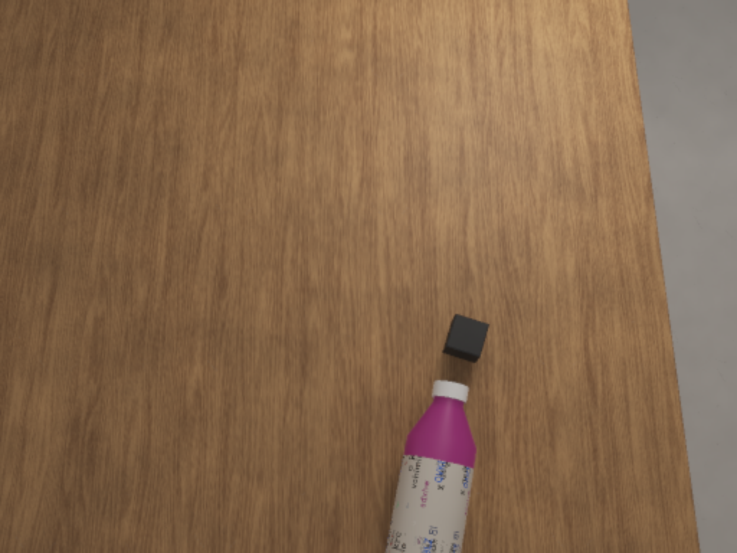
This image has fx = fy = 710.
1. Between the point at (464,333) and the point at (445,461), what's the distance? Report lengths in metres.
approximately 0.116 m
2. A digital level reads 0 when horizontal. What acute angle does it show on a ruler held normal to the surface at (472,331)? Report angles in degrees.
approximately 90 deg
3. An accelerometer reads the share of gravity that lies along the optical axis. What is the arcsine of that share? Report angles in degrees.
approximately 73 deg
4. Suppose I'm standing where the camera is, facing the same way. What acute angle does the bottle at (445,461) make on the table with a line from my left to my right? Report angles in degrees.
approximately 78 deg
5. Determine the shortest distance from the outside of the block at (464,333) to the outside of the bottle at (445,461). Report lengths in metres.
approximately 0.029 m
